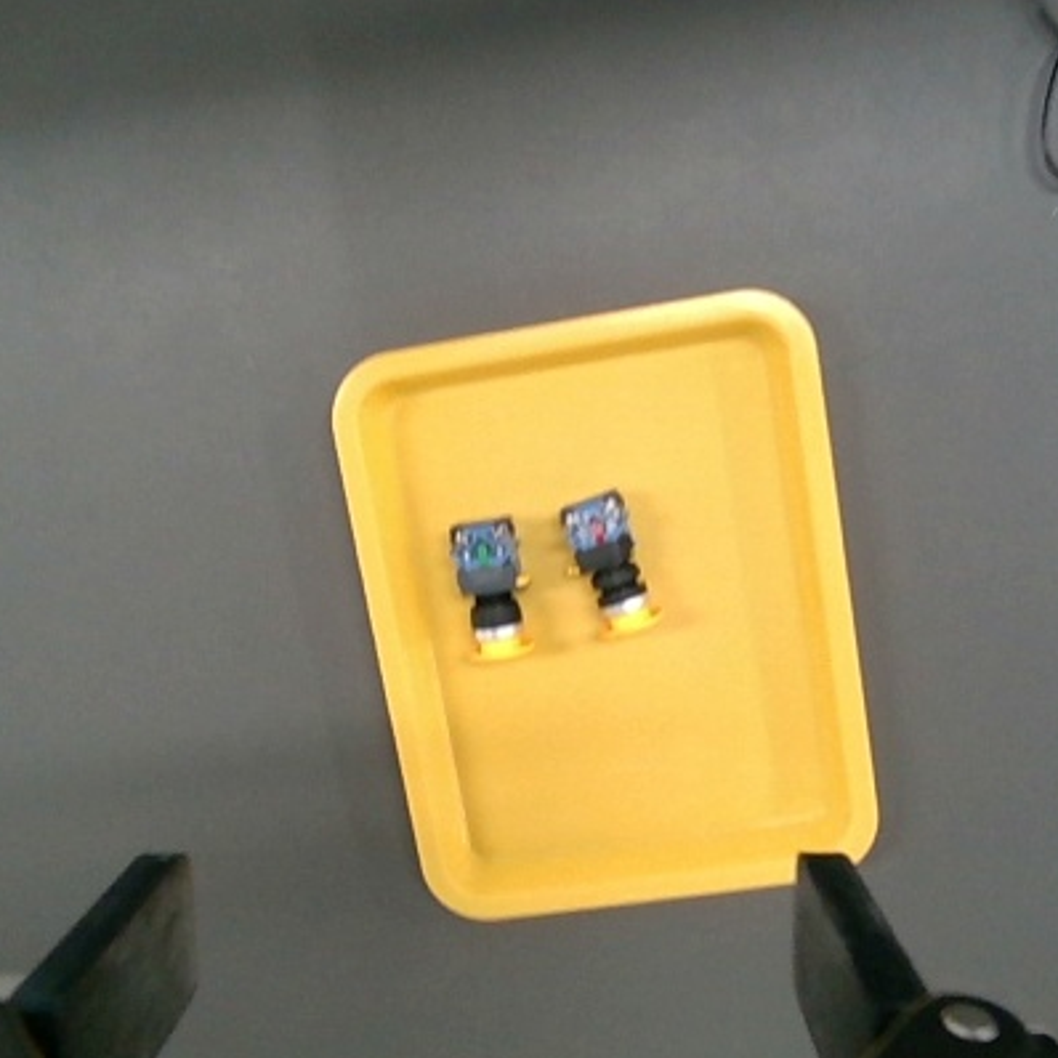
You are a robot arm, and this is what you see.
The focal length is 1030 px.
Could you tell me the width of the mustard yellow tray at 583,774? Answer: 0.264 m
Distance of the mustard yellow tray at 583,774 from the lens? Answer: 0.616 m
